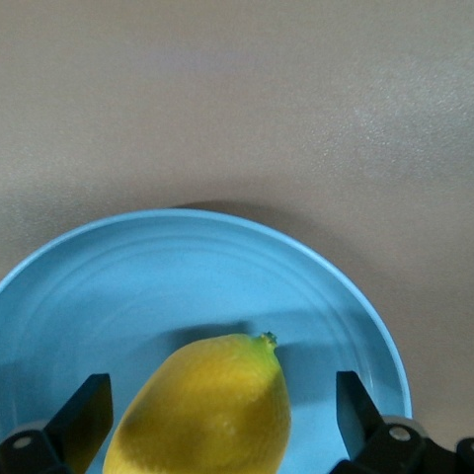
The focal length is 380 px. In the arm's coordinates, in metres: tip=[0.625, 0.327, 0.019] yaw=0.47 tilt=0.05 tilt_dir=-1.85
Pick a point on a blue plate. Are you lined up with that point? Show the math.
Blue plate: pixel (128, 286)
Going straight down, the gripper lands at: (225, 377)
Error right in the image ≈ -0.044 m
Error up in the image ≈ 0.036 m
Image right, in the arm's axes = (cos(yaw), sin(yaw)) = (cos(0.47), sin(0.47)) = (0.892, 0.453)
Image up, in the arm's axes = (-sin(yaw), cos(yaw)) = (-0.453, 0.892)
Move = error right · image right + error up · image up = -0.044 · (0.892, 0.453) + 0.036 · (-0.453, 0.892) = (-0.056, 0.012) m
Target = tip + move = (0.625, 0.327) + (-0.056, 0.012) = (0.569, 0.339) m
Length of the move = √((-0.056)² + 0.012²) = 0.057 m
Lined up (within 0.02 m)? 0.057 ≥ 0.02, so no
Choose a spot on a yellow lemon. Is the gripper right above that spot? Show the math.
Yellow lemon: pixel (208, 411)
Going straight down, the gripper lands at: (225, 377)
Error right in the image ≈ -0.002 m
Error up in the image ≈ 0.004 m
Image right, in the arm's axes = (cos(yaw), sin(yaw)) = (cos(0.47), sin(0.47)) = (0.892, 0.453)
Image up, in the arm's axes = (-sin(yaw), cos(yaw)) = (-0.453, 0.892)
Move = error right · image right + error up · image up = -0.002 · (0.892, 0.453) + 0.004 · (-0.453, 0.892) = (-0.004, 0.003) m
Target = tip + move = (0.625, 0.327) + (-0.004, 0.003) = (0.621, 0.330) m
Length of the move = √((-0.004)² + 0.003²) = 0.005 m
Lined up (within 0.02 m)? 0.005 < 0.02, so yes
